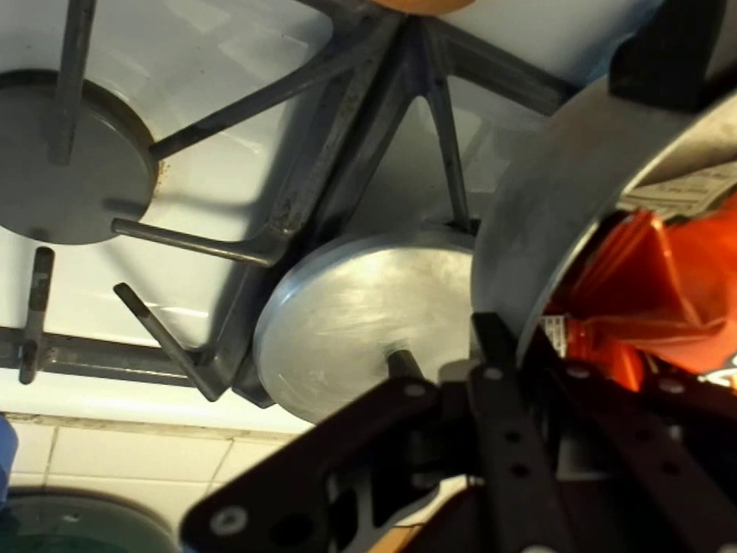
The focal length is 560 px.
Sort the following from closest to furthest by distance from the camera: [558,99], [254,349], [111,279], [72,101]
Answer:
[72,101] → [558,99] → [254,349] → [111,279]

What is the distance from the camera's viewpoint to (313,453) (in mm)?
100

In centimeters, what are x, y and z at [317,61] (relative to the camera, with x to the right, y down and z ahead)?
(-2.0, -8.5, 22.5)

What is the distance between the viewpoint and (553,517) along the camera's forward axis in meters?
0.074

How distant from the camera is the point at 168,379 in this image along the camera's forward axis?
1.182 feet

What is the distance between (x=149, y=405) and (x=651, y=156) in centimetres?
34.6

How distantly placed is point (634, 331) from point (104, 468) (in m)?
0.385

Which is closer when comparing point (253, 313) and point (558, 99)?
point (558, 99)

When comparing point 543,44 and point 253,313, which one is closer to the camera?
point 543,44

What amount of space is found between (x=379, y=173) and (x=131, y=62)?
0.133 m

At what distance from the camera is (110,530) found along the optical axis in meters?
0.401

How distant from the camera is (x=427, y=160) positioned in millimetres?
321

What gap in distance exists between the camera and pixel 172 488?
0.440 m

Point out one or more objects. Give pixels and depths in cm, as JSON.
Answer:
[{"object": "metal pot", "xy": [555, 200], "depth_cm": 14.0}, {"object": "round silver lid", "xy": [363, 308], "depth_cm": 28.8}]

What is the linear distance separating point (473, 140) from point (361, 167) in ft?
0.254

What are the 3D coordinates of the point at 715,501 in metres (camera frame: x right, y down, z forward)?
(0.049, 0.032, 0.076)

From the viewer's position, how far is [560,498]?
0.260ft

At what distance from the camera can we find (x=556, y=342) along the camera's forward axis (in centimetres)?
15.6
